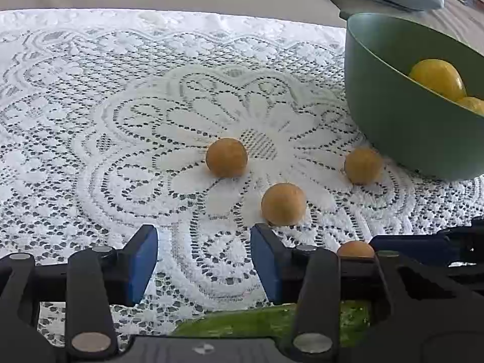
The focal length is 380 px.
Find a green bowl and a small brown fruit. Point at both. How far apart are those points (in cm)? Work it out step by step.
Green bowl: pixel (410, 123), depth ≈ 23.8 cm
Small brown fruit: pixel (227, 157), depth ≈ 24.2 cm
Offset in the image plane ≈ 13.2 cm
Depth offset = 24.2 − 23.8 = 0.4 cm
Distance = √(offset in the image plane² + depth offset²) = √(13.2² + 0.4²) = 13.2 cm
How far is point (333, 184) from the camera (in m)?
0.259
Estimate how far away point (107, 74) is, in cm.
34.4
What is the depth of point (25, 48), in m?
0.372
